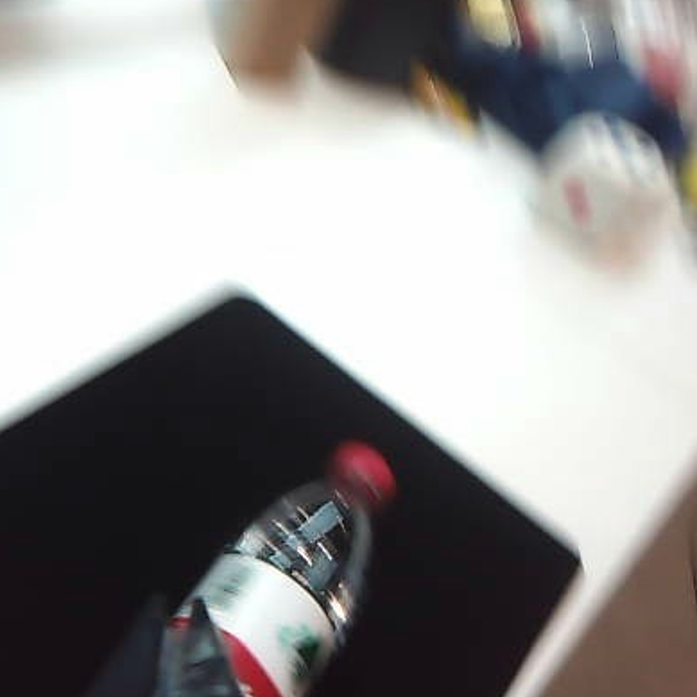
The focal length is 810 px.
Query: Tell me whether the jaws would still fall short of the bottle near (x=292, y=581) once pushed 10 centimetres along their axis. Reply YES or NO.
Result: YES.
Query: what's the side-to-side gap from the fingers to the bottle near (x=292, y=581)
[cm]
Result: The left/right displacement of the bottle near (x=292, y=581) relative to the tool tip is 2.4 centimetres right.
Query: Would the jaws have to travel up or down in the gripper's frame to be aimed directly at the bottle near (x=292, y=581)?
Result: For pointing at the bottle near (x=292, y=581), the required vertical shift in the tool frame is down.
